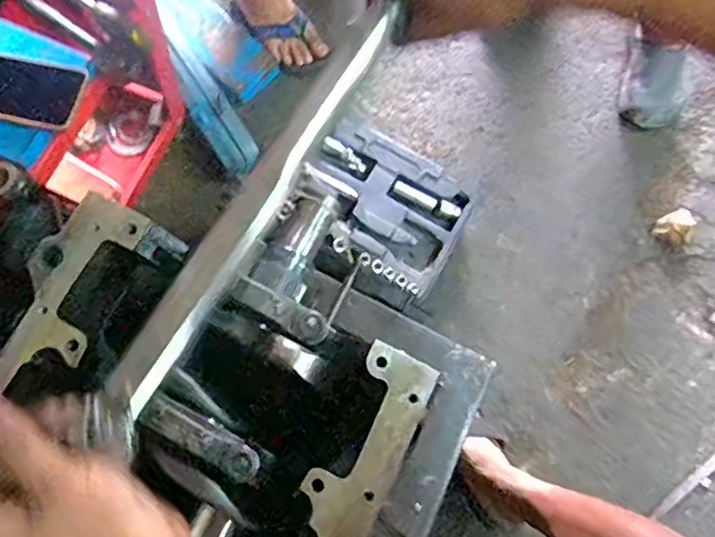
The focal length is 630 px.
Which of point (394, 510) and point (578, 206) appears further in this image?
point (578, 206)

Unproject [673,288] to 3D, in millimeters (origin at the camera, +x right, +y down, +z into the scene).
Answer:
(566, 31, 1212)

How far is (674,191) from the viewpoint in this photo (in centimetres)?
127.3

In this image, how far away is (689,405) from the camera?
115.7 centimetres

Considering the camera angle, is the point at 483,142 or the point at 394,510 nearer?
the point at 394,510

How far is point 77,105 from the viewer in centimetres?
66.8

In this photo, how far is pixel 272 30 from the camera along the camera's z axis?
1.183 metres

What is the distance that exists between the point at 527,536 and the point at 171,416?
821 millimetres

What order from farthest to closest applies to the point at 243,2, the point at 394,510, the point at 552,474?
the point at 243,2 → the point at 552,474 → the point at 394,510

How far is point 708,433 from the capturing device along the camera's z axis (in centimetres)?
114.8

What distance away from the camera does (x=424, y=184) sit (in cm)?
113.7

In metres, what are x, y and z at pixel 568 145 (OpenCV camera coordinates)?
(0.399, -0.240, 1.235)

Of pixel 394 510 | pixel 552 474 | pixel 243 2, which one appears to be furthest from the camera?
pixel 243 2

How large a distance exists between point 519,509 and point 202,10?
1020 millimetres

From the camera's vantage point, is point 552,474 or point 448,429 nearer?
point 448,429

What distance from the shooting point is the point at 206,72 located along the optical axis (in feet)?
3.618

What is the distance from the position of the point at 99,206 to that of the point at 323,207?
17.3 cm

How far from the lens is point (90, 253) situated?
0.432 metres

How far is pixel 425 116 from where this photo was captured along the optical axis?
1244mm

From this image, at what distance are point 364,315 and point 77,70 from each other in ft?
1.469

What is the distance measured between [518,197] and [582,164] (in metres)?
0.151

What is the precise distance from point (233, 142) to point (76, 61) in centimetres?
40.3

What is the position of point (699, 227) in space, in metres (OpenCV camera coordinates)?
(0.633, -0.082, 1.243)
